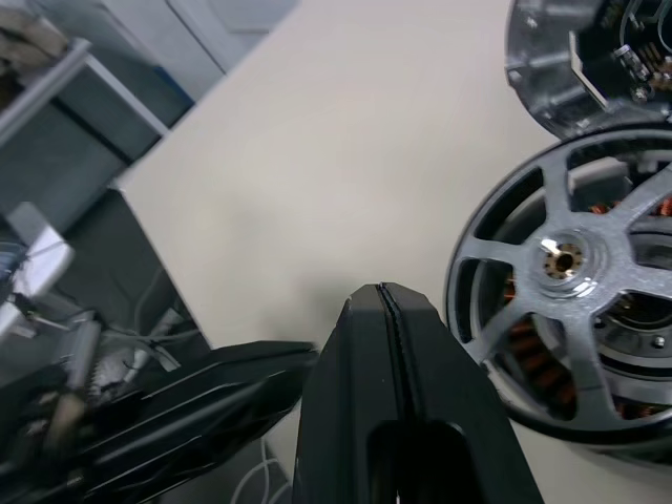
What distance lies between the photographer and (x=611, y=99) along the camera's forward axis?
11.2 cm

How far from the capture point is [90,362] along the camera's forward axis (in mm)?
130

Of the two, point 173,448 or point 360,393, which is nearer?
point 360,393

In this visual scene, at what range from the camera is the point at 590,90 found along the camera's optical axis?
112mm

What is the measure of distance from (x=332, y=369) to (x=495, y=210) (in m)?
0.073

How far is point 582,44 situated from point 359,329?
97 millimetres

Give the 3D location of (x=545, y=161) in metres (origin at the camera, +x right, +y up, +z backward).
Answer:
(0.057, 0.026, -0.111)

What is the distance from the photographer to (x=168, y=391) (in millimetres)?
118

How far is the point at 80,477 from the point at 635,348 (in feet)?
0.465

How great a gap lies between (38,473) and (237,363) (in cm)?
5.5

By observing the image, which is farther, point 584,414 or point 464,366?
point 584,414

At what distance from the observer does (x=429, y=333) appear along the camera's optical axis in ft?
0.233

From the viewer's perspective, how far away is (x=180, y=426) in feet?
0.362

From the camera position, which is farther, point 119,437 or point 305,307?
point 305,307

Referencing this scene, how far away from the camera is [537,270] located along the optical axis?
0.103 meters

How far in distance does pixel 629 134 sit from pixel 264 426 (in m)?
0.127

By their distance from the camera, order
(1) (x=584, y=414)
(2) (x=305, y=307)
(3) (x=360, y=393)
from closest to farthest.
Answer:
(3) (x=360, y=393) < (1) (x=584, y=414) < (2) (x=305, y=307)

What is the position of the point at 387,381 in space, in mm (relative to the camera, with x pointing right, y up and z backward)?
(8, -19, -62)

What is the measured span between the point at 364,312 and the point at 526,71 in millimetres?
86

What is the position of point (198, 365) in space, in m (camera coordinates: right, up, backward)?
(-0.041, -0.033, -0.123)

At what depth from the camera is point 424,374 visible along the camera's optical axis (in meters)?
0.063

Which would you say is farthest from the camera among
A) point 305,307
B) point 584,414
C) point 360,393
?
point 305,307

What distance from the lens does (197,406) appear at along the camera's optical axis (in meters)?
0.112
